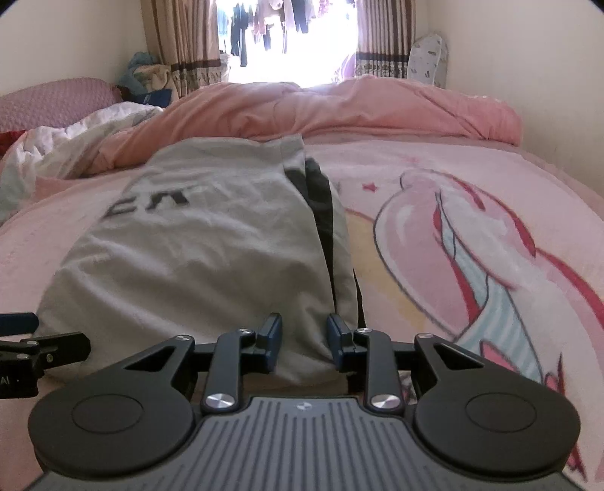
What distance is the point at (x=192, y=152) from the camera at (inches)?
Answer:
I'd say 14.5 inches.
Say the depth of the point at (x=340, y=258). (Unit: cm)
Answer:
Looks like 19.6 centimeters.
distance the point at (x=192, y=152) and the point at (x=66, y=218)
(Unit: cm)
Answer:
Somewhere around 28.8 centimeters.
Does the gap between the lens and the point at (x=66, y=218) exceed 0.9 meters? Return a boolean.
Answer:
False
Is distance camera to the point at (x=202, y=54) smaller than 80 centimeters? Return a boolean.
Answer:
False
